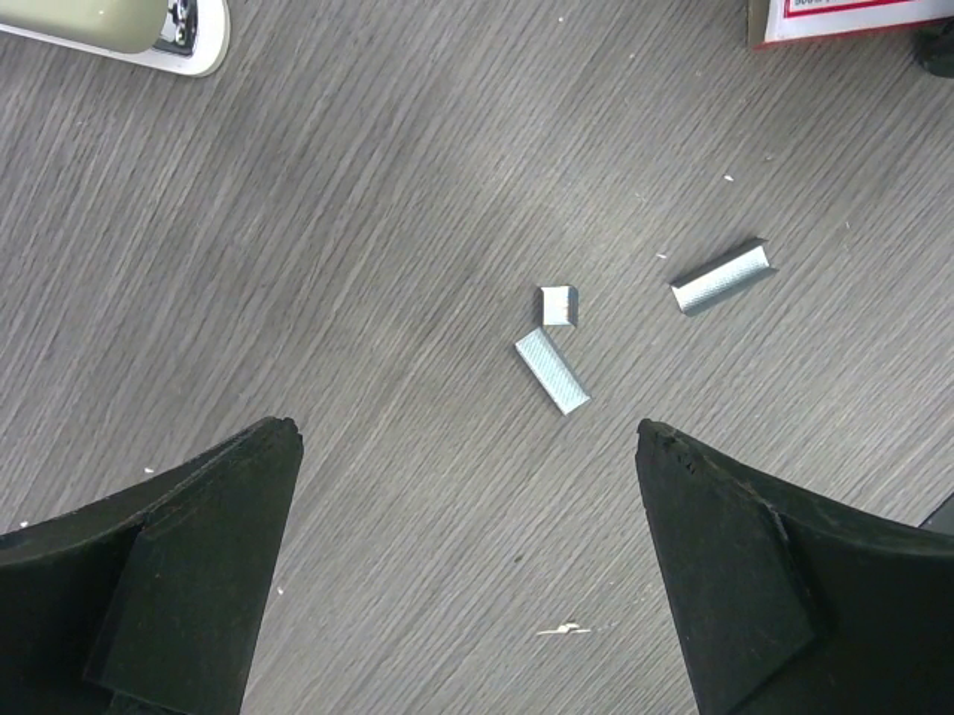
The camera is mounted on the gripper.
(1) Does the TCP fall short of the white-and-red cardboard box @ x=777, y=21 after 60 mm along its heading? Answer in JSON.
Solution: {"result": true}
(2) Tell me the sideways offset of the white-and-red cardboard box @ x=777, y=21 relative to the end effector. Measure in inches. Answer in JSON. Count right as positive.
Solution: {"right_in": 3.8}
